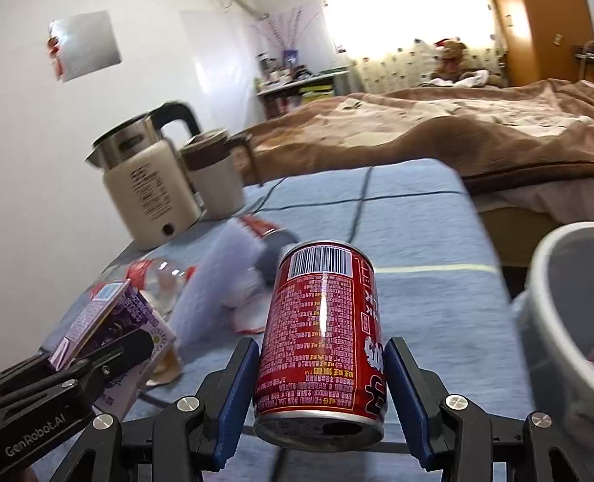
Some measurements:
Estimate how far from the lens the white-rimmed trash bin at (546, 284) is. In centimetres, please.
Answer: 17.3 centimetres.
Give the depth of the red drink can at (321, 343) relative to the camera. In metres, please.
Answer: 0.094 metres.
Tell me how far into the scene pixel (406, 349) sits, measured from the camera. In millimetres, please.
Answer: 97 millimetres.
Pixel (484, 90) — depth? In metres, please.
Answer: 1.350 metres.
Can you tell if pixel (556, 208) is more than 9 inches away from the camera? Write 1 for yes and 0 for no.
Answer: 1
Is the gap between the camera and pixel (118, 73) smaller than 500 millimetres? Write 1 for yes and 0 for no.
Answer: 0
